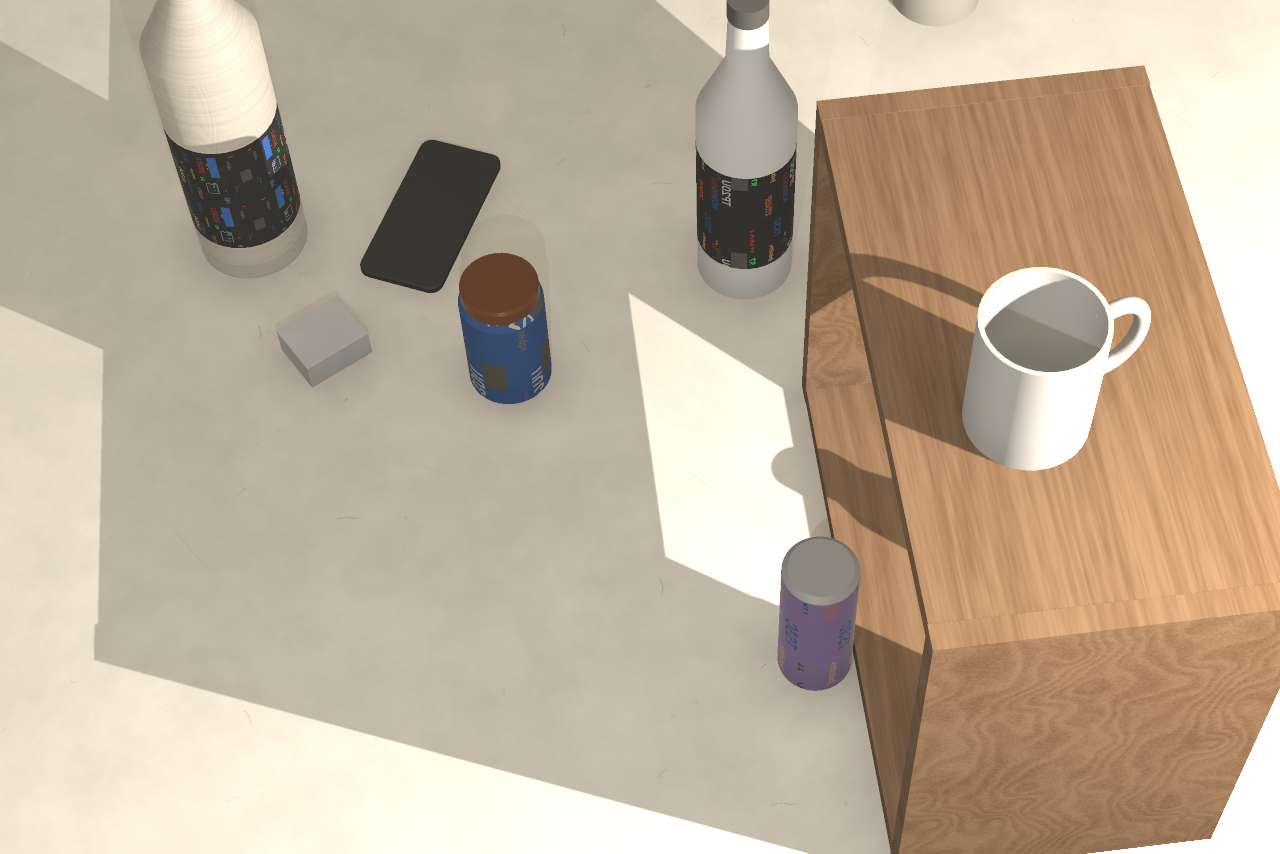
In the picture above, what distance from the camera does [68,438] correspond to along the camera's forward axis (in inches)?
68.45

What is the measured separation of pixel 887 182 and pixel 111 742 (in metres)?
0.675

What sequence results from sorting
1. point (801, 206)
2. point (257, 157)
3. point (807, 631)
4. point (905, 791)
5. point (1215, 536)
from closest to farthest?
1. point (1215, 536)
2. point (905, 791)
3. point (807, 631)
4. point (257, 157)
5. point (801, 206)

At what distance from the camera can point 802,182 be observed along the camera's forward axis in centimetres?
185.6

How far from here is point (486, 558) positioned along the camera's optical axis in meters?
1.668

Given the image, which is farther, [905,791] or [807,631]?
[807,631]

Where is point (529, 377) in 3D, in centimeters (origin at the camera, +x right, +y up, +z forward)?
(-8.4, 3.8, 171.5)

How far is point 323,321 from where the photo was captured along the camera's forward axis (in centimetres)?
176.0

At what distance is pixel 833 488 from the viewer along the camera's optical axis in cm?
167.3

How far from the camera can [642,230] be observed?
6.016ft

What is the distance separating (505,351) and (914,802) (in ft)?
1.567

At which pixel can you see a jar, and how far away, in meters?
[504,328], 1.658 meters

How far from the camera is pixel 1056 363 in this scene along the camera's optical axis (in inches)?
52.54

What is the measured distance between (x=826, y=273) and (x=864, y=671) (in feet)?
0.931

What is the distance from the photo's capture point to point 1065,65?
75.51 inches

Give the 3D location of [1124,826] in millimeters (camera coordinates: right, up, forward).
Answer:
(322, -266, 1493)

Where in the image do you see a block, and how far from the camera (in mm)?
(324, 341), 1749 mm

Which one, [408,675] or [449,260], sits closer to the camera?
[408,675]

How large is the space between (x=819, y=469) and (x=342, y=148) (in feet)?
1.669
